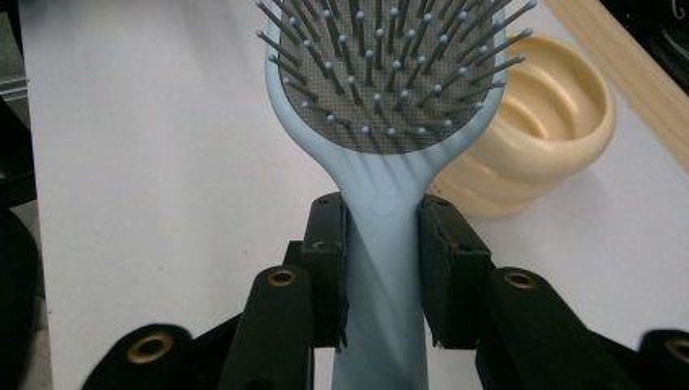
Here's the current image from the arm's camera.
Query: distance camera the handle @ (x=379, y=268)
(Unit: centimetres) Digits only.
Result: 9
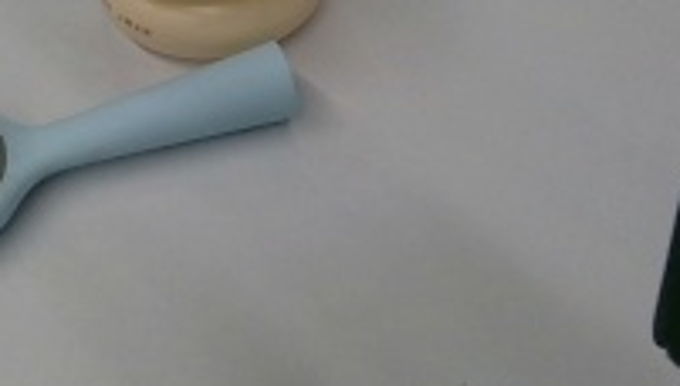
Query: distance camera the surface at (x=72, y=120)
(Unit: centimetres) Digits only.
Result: 26
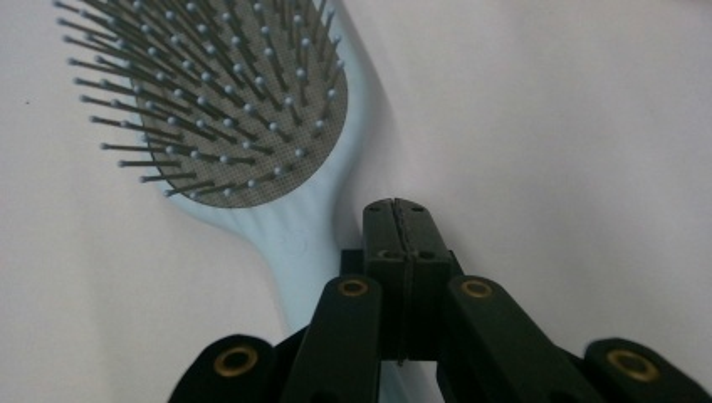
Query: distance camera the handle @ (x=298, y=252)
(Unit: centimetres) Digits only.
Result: 9
